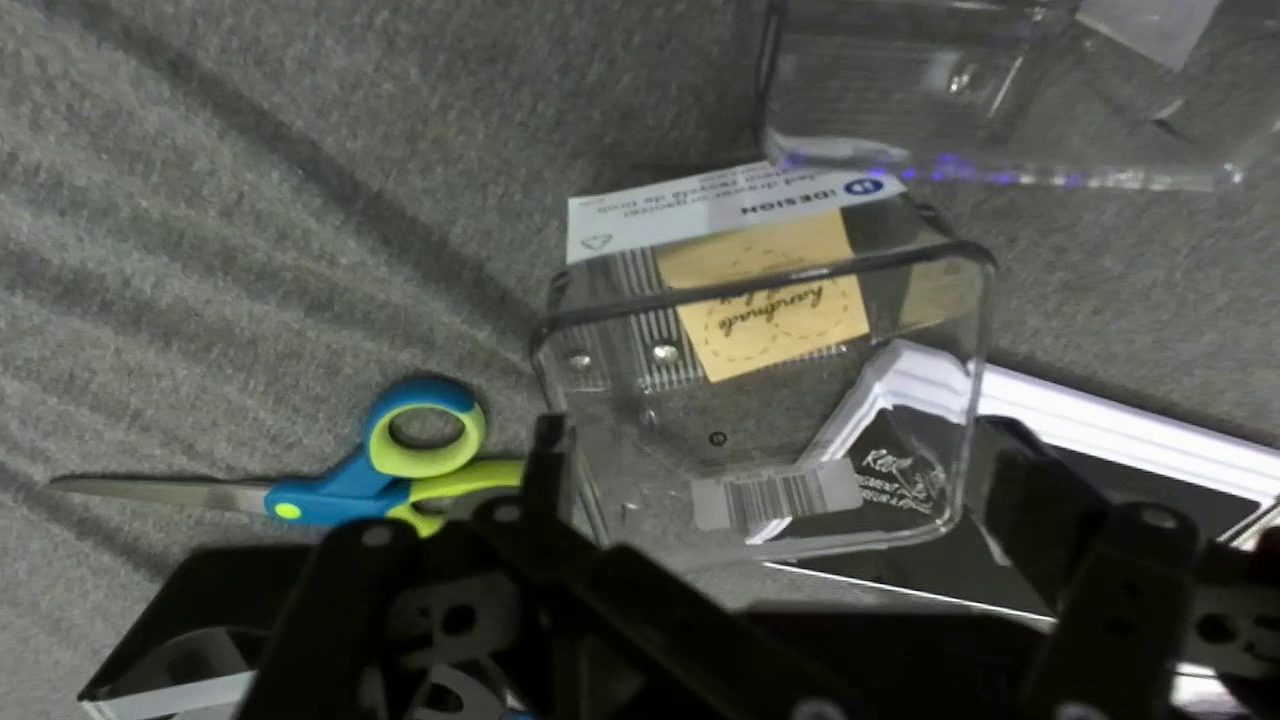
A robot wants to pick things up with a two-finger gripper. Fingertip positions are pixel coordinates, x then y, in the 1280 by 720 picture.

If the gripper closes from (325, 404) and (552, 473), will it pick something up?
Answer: Yes

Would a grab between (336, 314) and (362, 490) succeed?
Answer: No

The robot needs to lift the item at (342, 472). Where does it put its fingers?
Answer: [[336, 418], [514, 492]]

